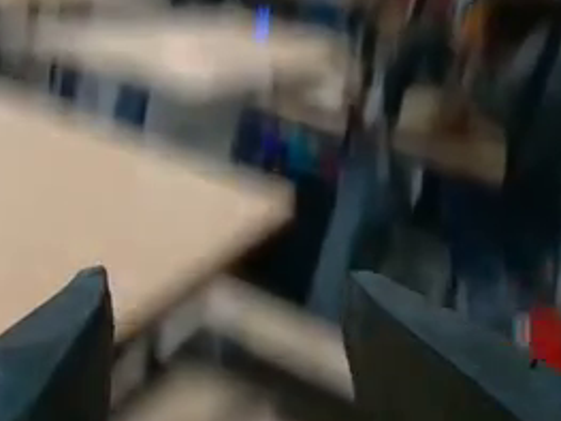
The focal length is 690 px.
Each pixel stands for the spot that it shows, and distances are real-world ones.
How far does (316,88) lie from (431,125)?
41.5cm

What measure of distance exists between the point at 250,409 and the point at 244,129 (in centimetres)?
184.8

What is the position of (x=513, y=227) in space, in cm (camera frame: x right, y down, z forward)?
(78.5, 5.5, 252.7)

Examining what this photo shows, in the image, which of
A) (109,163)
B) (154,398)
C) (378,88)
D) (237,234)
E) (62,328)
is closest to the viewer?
(62,328)

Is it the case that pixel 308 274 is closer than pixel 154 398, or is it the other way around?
pixel 154 398

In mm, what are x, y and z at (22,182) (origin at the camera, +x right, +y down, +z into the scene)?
(-428, -46, 1097)

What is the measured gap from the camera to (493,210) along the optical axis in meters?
2.550

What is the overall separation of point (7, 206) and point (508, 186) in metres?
1.870

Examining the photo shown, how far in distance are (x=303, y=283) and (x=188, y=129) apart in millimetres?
694

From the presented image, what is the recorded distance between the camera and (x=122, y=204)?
1.125 meters

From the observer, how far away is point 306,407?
74.6cm

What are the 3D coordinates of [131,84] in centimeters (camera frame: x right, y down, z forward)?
(-45.3, -38.1, 203.8)

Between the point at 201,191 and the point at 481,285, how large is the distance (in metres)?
1.672

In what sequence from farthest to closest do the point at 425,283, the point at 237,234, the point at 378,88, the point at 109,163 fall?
the point at 425,283
the point at 378,88
the point at 109,163
the point at 237,234

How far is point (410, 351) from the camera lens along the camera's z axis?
0.086 metres

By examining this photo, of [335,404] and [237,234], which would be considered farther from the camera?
[237,234]

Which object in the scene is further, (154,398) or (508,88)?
(508,88)

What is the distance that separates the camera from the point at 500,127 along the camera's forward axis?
2.293 metres

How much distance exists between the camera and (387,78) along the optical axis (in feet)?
7.180

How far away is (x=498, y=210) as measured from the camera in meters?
2.538

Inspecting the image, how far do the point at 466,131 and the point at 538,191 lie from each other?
0.347 meters

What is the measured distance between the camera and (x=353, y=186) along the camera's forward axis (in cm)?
229.5

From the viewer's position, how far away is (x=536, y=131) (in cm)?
217.8
